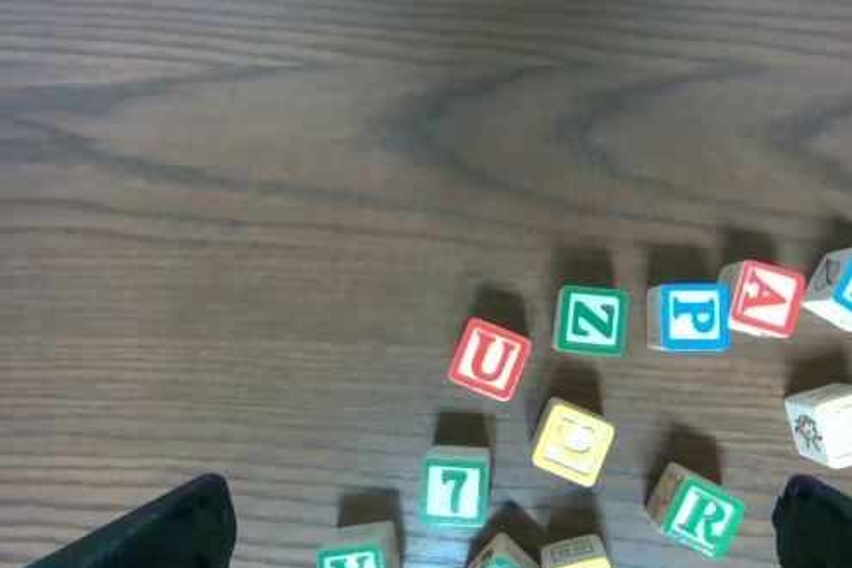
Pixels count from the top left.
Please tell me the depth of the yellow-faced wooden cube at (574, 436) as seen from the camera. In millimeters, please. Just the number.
254
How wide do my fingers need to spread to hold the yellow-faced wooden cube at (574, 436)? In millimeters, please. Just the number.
33
